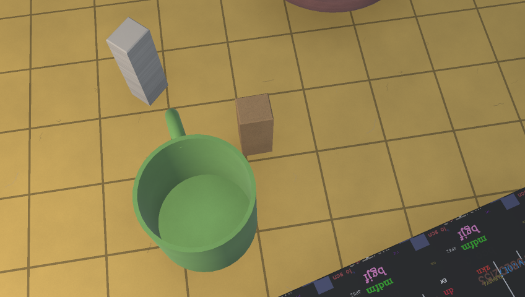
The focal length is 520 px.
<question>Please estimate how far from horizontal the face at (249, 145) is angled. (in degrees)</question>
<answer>90</answer>
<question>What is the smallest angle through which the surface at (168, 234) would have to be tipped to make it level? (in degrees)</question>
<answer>0</answer>
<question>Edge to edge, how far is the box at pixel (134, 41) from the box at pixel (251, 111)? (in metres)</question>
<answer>0.076</answer>
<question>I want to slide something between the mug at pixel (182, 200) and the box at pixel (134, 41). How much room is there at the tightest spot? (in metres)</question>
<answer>0.037</answer>
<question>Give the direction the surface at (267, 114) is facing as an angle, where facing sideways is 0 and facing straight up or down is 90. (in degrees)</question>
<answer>90</answer>
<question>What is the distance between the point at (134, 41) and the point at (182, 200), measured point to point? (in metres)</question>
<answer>0.125</answer>
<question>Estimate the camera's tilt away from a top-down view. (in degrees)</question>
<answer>22</answer>
